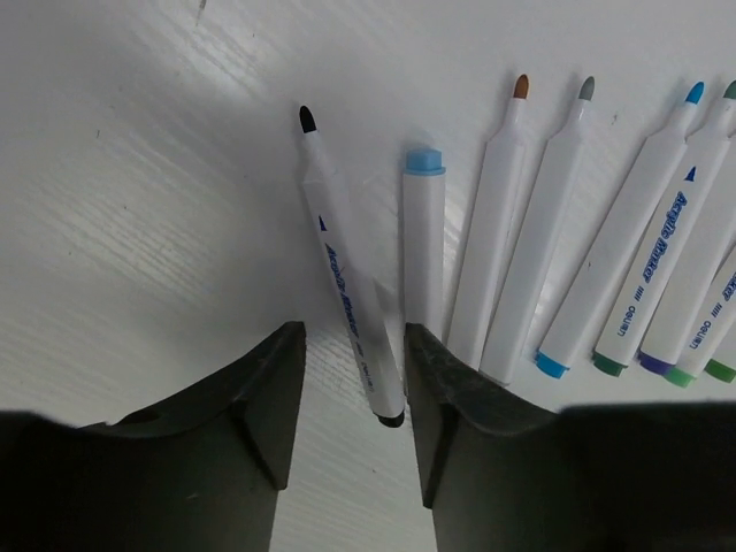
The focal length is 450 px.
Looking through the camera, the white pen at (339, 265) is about one hundred forty-two millimetres away.
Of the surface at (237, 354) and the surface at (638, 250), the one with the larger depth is the surface at (638, 250).
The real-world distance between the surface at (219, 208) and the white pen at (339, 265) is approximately forty millimetres.
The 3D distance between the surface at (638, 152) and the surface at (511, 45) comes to fifty-nine millimetres.
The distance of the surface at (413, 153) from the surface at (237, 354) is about seventy-eight millimetres.
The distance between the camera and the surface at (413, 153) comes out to one hundred thirty-seven millimetres.
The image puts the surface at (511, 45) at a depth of one hundred thirty-four millimetres.
